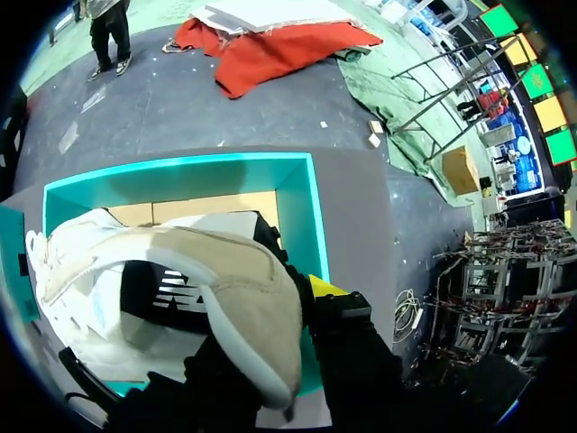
(1) Point <399, 79> vs point <213, 159>: how much deeper into the scene is the first?
A) 6 ft B) 9 ft C) 13 ft
Solution: A
(2) Which of these is closer to the viewer: point <410, 225> or point <294, 122>?
A) point <294, 122> B) point <410, 225>
Solution: A
(3) Please tell me the depth of point <415, 287> as seen from the camera.
A) 5 ft B) 9 ft C) 3 ft D) 1 ft
Solution: A
(4) how far is it point <415, 287> to point <213, 159>
A) 1 ft B) 3 ft C) 2 ft D) 7 ft
Solution: D
(5) If you measured straight from point <399, 79> to point <410, 225> with a ruler, what would you get?
A) 7 ft B) 3 ft
Solution: A
